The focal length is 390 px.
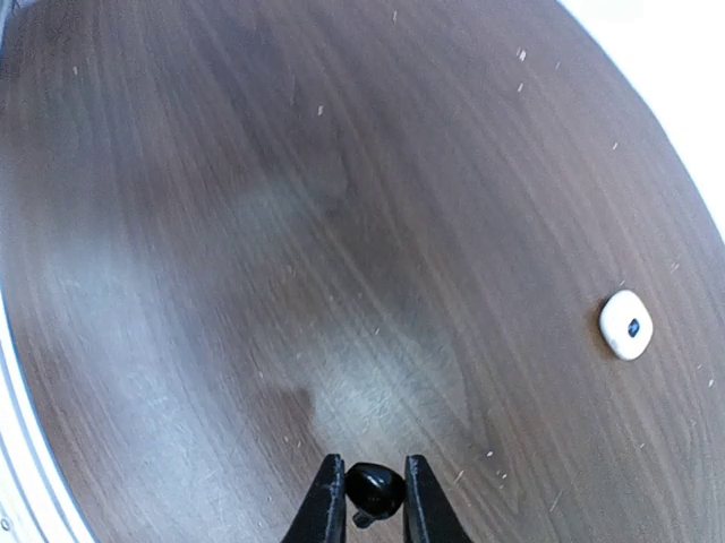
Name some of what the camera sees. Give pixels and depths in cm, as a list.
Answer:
- small glossy black earbud (376,489): 8.7 cm

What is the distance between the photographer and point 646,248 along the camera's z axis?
0.309 meters

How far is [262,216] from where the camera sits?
249mm

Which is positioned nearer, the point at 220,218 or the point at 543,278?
the point at 220,218

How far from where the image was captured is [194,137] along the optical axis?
255 mm

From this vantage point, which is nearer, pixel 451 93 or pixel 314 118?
pixel 314 118

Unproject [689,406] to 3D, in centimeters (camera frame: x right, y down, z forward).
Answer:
(32.5, 13.9, 27.6)

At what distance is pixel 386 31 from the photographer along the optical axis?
31.6 cm

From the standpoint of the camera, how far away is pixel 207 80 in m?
0.270

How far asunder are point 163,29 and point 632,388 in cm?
53.5

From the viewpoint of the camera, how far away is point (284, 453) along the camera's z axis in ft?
0.699

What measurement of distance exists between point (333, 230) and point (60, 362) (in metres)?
0.214

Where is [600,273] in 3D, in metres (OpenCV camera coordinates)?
(0.200, 0.003, 0.289)

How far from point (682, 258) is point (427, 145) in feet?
1.009

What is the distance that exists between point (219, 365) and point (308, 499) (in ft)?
0.558

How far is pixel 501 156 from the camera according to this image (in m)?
0.298

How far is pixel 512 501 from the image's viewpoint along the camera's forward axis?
227 millimetres

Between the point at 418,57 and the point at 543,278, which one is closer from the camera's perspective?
the point at 543,278
